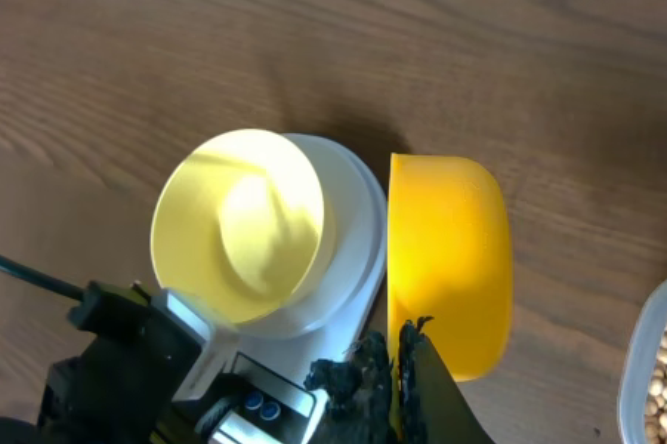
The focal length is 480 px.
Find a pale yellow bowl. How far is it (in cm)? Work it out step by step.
Position in the image: (241, 224)
Edges: (197, 150), (279, 307)
Apparent size = sqrt((279 - 197)^2 + (307 - 150)^2) = 177 px
Real size: about 11.4 cm
Distance = focal length * real size / apparent size = 480 * 11.4 / 177 = 30.9 cm
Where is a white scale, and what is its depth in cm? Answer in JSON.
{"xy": [268, 441], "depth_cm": 31.5}
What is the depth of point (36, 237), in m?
0.44
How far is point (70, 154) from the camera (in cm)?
45.8
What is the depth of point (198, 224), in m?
0.33
